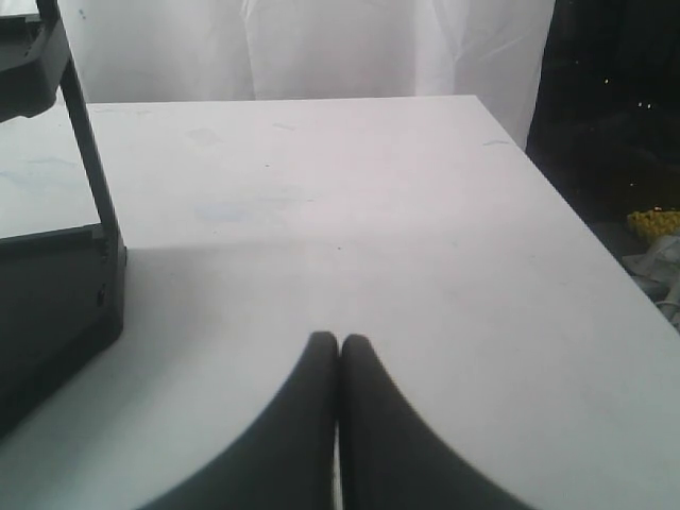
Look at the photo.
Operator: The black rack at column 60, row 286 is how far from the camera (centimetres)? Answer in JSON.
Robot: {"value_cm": 37.1}
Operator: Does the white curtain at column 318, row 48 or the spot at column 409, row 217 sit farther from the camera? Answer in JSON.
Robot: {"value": "white curtain at column 318, row 48"}
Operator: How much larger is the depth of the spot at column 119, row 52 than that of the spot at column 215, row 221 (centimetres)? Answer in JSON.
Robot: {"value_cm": 28.4}
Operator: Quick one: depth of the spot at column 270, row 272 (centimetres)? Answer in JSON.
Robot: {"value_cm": 41.2}
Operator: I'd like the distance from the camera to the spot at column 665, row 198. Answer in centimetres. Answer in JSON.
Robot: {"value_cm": 141.9}
